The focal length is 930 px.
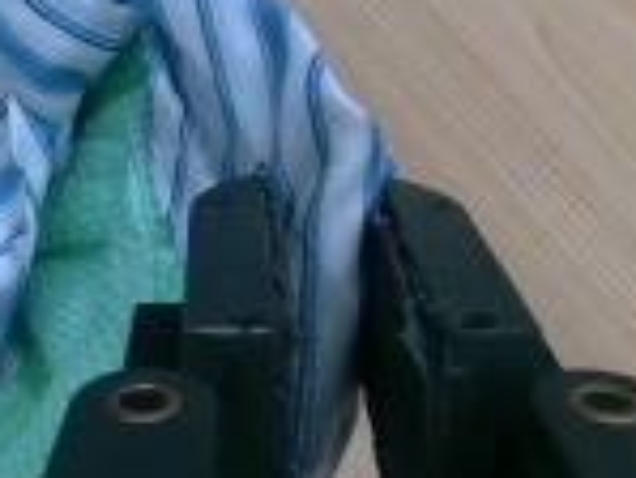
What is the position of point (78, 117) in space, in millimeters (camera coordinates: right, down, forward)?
(-29, -15, 111)

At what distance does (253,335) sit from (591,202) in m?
0.17

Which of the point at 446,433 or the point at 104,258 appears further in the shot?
the point at 104,258

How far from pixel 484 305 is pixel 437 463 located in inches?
0.51

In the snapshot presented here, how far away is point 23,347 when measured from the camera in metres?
0.14

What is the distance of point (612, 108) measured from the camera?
9.64 inches

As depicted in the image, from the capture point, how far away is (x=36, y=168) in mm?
106

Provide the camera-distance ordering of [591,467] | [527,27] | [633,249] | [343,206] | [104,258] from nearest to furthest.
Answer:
[591,467] < [343,206] < [104,258] < [633,249] < [527,27]

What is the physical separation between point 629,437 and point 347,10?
0.18 m

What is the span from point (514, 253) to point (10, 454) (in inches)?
4.70

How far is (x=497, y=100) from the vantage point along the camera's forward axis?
23.5cm

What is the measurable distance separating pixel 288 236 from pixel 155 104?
0.070 ft

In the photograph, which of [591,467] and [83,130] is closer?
[591,467]

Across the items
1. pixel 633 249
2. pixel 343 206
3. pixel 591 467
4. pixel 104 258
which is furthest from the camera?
pixel 633 249

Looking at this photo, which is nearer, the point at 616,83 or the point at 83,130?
the point at 83,130

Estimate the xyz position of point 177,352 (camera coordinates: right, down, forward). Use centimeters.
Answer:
(-1.2, 1.0, 7.9)

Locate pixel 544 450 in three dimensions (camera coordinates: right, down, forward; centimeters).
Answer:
(1.5, 1.5, 6.6)

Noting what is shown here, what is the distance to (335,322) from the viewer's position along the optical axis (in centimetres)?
9.2

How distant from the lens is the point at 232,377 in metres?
0.07

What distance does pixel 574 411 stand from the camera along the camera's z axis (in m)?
0.07

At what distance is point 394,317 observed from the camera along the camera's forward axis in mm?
84

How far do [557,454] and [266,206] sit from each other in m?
0.04

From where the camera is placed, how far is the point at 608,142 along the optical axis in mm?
240
